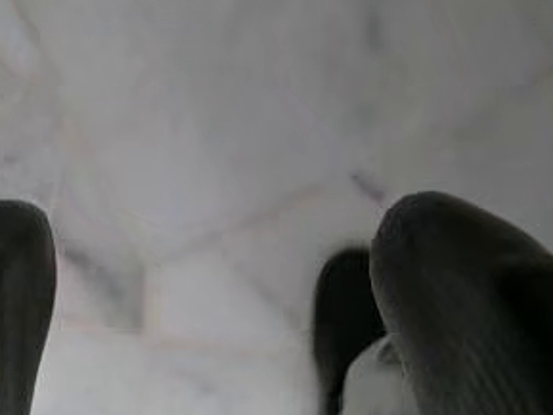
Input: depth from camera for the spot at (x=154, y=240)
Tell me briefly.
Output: It's roughly 67.7 cm from the lens.
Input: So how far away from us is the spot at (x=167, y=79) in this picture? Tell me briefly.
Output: Roughly 67.8 cm.
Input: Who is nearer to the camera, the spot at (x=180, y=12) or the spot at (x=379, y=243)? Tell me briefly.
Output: The spot at (x=379, y=243) is the nearer one.
